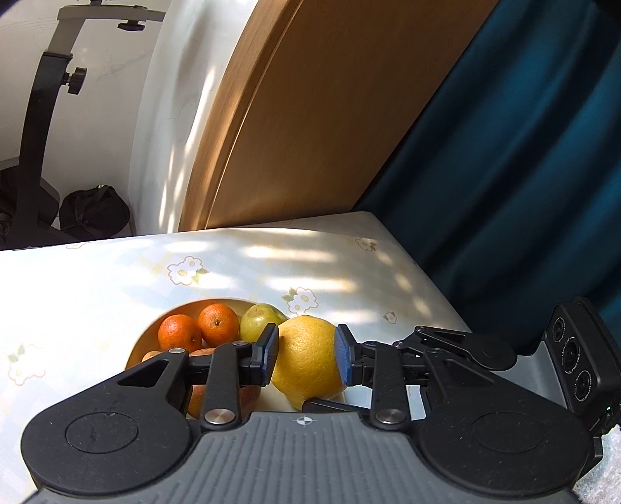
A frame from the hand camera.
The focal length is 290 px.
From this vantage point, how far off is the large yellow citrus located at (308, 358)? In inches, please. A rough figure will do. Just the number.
6
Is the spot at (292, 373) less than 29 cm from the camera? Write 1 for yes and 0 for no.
1
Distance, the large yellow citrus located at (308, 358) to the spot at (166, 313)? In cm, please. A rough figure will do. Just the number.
14
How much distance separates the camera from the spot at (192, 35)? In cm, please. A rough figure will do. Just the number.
36
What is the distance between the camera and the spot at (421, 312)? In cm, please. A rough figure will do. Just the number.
44
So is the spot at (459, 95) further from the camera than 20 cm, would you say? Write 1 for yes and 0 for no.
1
